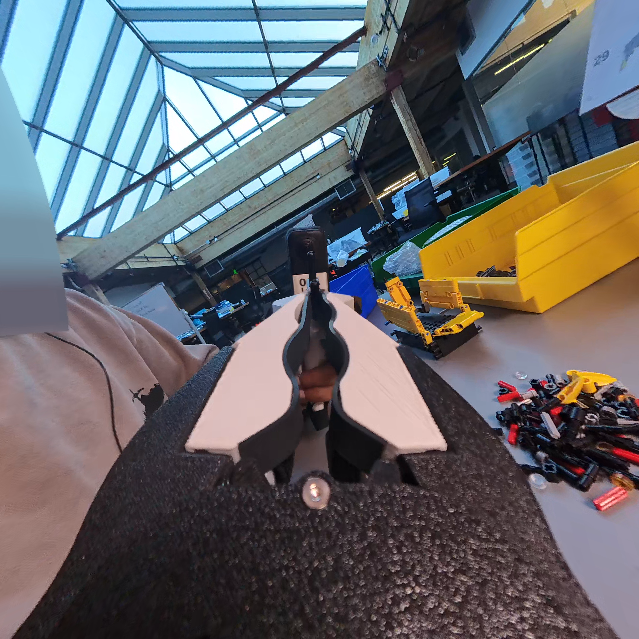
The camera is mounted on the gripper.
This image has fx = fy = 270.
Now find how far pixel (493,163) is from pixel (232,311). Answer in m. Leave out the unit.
4.00
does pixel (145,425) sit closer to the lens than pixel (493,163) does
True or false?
True
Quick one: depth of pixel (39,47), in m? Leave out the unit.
3.30
